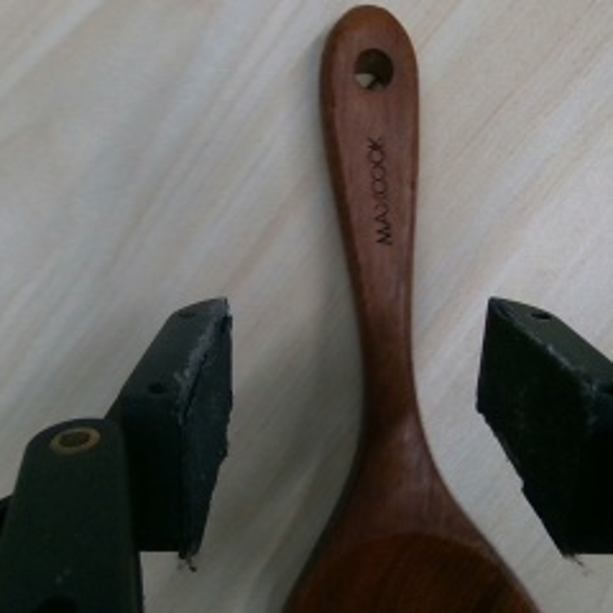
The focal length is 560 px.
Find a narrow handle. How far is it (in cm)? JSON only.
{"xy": [366, 70], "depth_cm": 13.3}
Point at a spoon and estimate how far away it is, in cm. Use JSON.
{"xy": [404, 558], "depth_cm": 12.8}
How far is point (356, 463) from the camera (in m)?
0.138
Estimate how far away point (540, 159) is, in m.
0.142
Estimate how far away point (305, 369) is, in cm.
14.1
